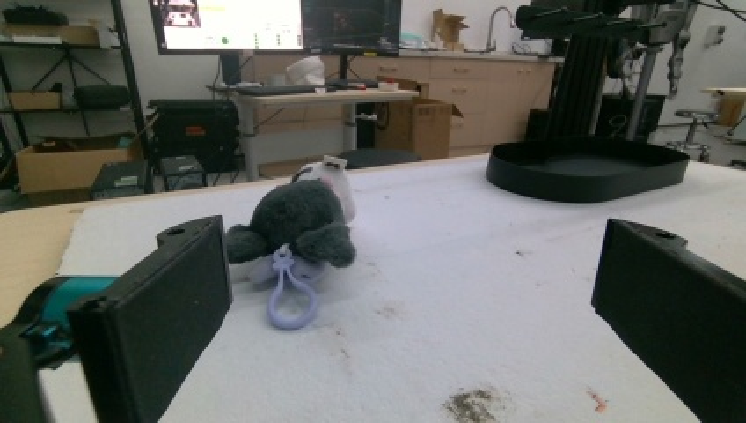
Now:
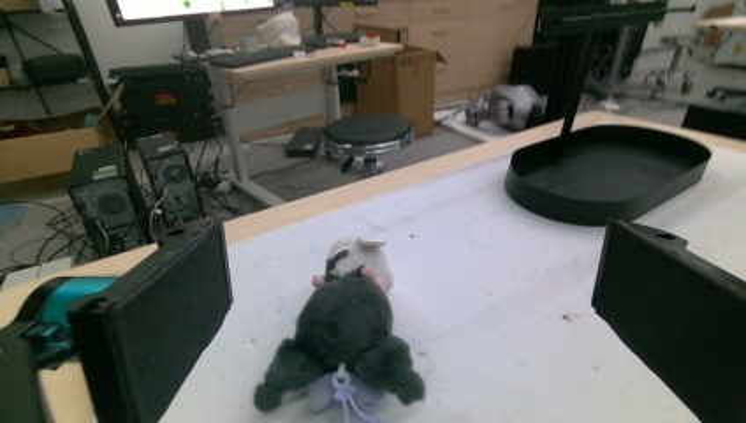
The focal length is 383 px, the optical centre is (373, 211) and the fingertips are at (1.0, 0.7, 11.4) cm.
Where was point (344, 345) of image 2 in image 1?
[289, 222]
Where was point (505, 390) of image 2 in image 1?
[443, 290]
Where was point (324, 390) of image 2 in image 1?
[266, 263]
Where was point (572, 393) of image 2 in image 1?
[509, 298]
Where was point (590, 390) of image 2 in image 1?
[527, 297]
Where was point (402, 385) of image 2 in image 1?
[333, 246]
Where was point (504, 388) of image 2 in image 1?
[442, 290]
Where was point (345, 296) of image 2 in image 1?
[298, 187]
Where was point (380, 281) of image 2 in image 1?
[338, 194]
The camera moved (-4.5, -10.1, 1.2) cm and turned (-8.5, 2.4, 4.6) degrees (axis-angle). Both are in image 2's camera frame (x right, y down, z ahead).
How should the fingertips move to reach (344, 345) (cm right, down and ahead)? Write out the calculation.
Same point in image 1: (289, 222)
Lens distortion: small
Without the rotation = (289, 222) rotated by (8.5, -2.4, -4.6) degrees = (270, 172)
Disparity in y = 172 - 345 = -173 px
Pixels from centre = 172 - 211 = -39 px
Depth = (focal length × move down - pixels from centre × move ahead) / disparity = (383 × (-10.1) - (-39) × 1.2) / (-173) = (-3868.3 - (-46.8)) / (-173) = -3821.5 / (-173) = 22.1 cm
Right of the camera = (x - centre x) × depth / focal length = (344 - 373) × 22.1 / 383 = -1.7 cm
Down from the camera = (y - centre y) × depth / focal length = (345 - 211) × 22.1 / 383 = 7.7 cm
Offset = (right, down, depth) - fingertips = (-1.7, 7.7, 22.1) - (1.0, 0.7, 11.4) = (-2.7, 7.0, 10.7) cm
Between the fingers? no
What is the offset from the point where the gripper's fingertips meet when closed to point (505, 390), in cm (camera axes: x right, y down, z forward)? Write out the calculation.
Same point in image 1: (443, 290)
Lens distortion: small
Without the rotation = (443, 290) rotated by (8.5, -2.4, -4.6) degrees = (429, 227)
Disparity in y = 227 - 390 = -163 px
Pixels from centre = 227 - 211 = 16 px
Depth = (focal length × move down - pixels from centre × move ahead) / disparity = (383 × (-10.1) - 16 × 1.2) / (-163) = (-3868.3 - 19.2) / (-163) = -3887.5 / (-163) = 23.8 cm
Right of the camera = (x - centre x) × depth / focal length = (505 - 373) × 23.8 / 383 = 8.2 cm
Down from the camera = (y - centre y) × depth / focal length = (390 - 211) × 23.8 / 383 = 11.1 cm
Offset = (right, down, depth) - fingertips = (8.2, 11.1, 23.8) - (1.0, 0.7, 11.4) = (7.2, 10.4, 12.4) cm
Between the fingers? no
